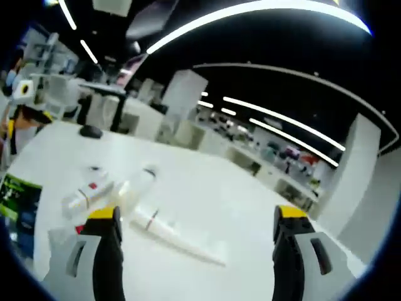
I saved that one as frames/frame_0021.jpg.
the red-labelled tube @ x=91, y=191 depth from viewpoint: 16.0 cm
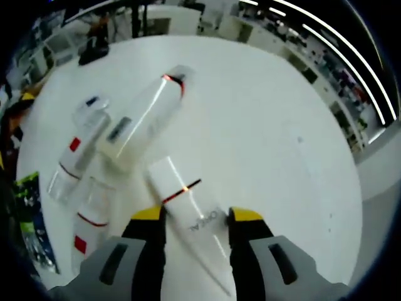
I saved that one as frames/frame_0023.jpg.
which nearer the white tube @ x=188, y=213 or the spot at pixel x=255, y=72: the white tube @ x=188, y=213
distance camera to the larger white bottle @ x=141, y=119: 11.8 cm
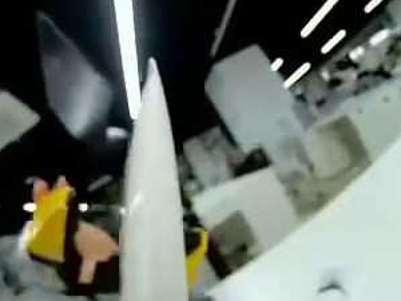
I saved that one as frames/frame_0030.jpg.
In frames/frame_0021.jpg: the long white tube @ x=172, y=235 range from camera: 20.0 cm
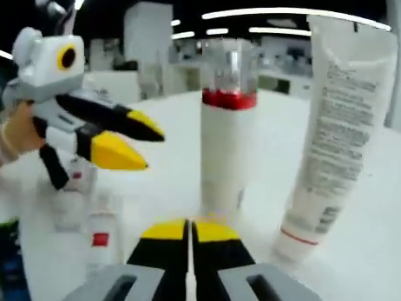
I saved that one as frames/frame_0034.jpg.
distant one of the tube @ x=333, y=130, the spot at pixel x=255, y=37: the spot at pixel x=255, y=37
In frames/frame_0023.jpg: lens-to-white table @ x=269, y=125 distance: 20.6 cm
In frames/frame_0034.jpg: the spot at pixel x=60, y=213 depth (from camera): 17.1 cm
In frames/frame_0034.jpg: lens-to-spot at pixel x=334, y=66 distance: 7.3 cm
